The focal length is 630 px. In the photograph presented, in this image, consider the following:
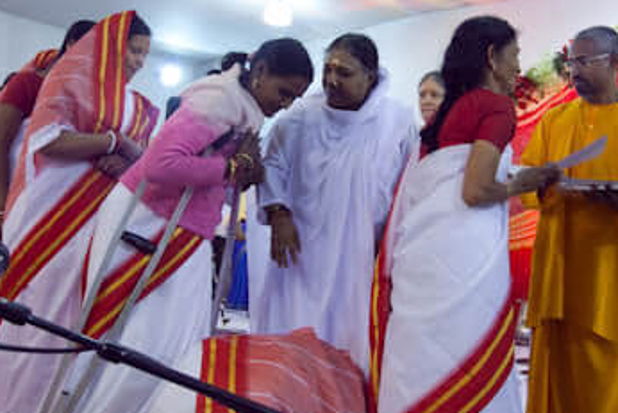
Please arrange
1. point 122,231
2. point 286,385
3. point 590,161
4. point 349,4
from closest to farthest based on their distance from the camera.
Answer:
point 286,385, point 122,231, point 590,161, point 349,4

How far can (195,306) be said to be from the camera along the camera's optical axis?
2.08 metres

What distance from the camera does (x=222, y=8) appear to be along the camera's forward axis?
25.4 feet

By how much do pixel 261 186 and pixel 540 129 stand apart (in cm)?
117

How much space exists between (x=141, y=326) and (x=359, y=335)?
2.33ft

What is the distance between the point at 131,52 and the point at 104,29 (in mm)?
121

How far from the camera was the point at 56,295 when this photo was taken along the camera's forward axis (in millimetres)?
2175

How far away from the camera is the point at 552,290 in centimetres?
224

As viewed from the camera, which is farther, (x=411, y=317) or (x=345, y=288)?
(x=345, y=288)

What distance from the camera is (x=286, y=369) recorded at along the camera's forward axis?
1.56m

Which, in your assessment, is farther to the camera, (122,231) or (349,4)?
(349,4)

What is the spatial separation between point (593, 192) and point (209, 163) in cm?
133

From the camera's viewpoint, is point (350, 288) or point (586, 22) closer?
point (350, 288)

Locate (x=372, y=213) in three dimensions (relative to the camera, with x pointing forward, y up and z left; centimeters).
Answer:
(223, -3, -23)

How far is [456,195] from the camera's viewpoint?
1656mm

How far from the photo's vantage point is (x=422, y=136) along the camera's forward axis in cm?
185

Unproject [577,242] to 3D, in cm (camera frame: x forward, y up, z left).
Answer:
(226, -13, -99)

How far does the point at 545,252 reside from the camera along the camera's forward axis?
2.31m

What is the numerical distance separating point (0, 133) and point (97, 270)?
105cm

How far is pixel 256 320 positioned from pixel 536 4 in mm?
5184

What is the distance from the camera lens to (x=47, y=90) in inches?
88.5

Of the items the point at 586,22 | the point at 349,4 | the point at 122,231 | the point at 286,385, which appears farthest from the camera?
the point at 349,4

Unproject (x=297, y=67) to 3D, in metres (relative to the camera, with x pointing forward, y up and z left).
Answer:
(2.09, 0.47, 0.04)
